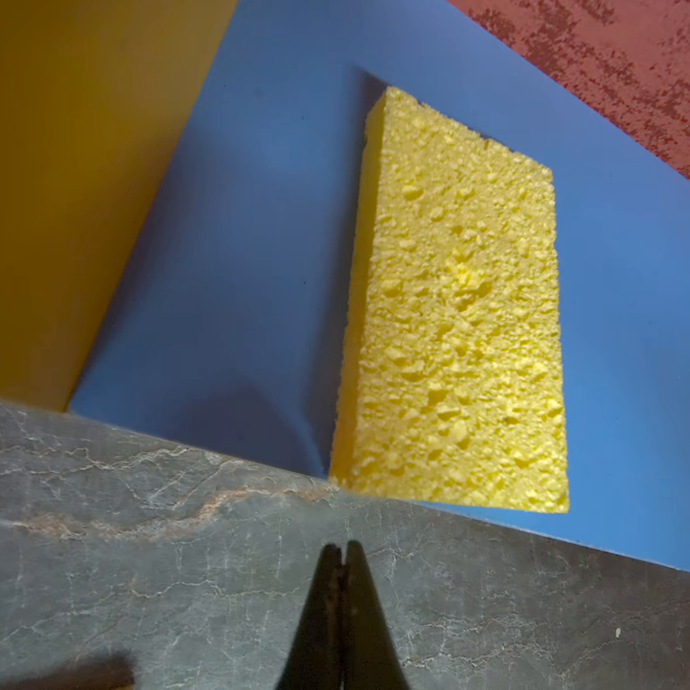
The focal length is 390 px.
(1) How far the fingers are from the yellow sponge located at column 451, row 401, in cm?
Solution: 5.0
